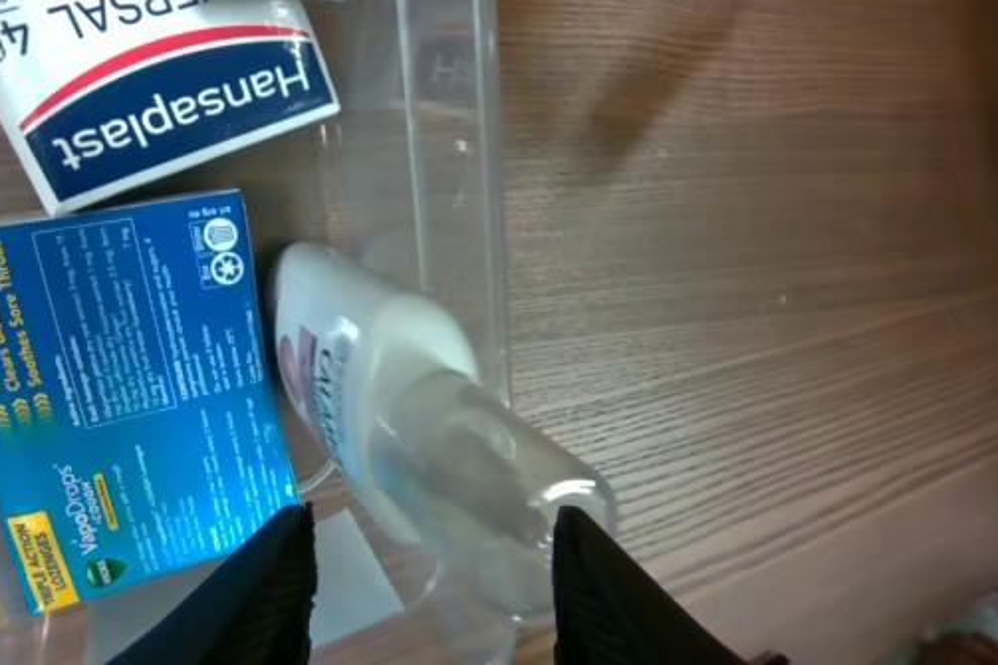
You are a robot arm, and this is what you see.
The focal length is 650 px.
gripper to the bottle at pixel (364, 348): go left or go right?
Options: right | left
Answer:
left
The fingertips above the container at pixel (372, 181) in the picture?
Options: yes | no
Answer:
no
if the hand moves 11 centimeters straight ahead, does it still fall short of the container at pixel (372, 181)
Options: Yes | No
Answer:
Yes
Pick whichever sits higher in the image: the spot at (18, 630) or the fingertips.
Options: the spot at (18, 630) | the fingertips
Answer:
the fingertips
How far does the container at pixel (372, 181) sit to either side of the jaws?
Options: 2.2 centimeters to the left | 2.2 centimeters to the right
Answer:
2.2 centimeters to the left
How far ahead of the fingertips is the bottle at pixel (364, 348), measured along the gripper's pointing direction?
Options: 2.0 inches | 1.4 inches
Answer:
2.0 inches
